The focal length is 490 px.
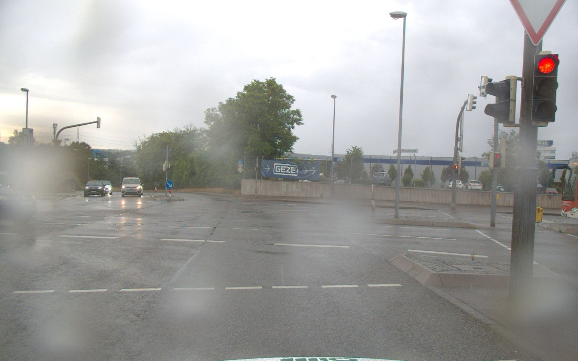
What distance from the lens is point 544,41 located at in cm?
622

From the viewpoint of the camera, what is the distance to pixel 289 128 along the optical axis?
5147cm

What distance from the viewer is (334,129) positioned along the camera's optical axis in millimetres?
39290

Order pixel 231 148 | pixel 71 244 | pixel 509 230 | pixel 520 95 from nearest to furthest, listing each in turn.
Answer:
pixel 520 95 → pixel 71 244 → pixel 509 230 → pixel 231 148

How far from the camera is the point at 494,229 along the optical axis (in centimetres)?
1693

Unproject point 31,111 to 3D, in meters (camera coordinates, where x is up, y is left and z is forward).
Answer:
(4.94, 20.44, 37.93)

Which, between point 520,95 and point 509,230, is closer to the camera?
point 520,95

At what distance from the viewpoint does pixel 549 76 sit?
6129 mm

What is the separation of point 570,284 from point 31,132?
39.7 metres

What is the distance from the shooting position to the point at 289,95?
50185mm

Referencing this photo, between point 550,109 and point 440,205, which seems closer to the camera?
point 550,109

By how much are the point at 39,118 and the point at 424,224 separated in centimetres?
3240

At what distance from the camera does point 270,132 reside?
48.1 meters

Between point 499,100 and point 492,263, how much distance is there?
3.34 metres

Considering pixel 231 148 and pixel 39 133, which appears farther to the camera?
pixel 231 148

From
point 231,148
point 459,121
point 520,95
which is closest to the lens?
point 520,95

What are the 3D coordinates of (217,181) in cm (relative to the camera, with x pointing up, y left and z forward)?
(-45, 968, 6205)

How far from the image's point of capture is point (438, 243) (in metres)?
12.4

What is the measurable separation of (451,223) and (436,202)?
1681cm

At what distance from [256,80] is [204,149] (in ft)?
82.9

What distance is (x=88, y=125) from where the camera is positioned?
135 ft

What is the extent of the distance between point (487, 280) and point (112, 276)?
5828 mm

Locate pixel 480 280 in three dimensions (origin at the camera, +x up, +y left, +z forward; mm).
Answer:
(-1487, -2834, 7386)
